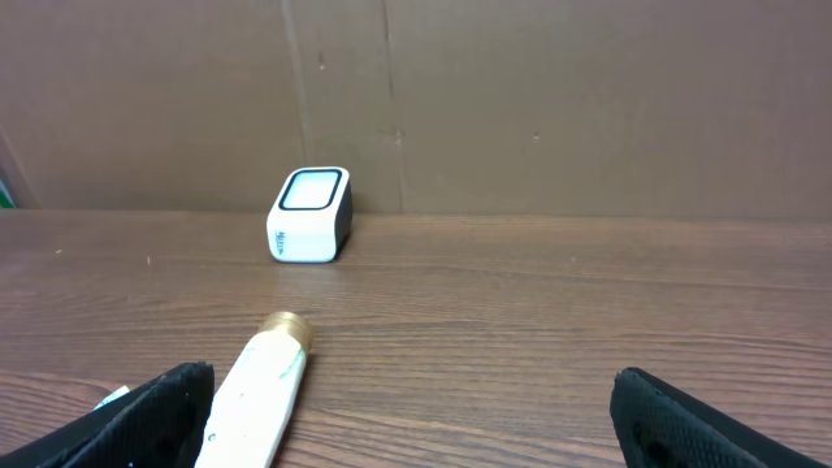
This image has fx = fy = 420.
A scan reads the image's pixels row by row starting from the top. Which does it reach first, the white barcode scanner @ (310, 215) or the white tube @ (258, 390)?
the white barcode scanner
Would an on-camera flash light the white tube @ (258, 390) less strongly than the white barcode scanner @ (310, 215)?
no
If the white barcode scanner @ (310, 215) were picked up and set down right beside the white tube @ (258, 390), would it have moved mostly toward the camera or away from the camera?
toward the camera
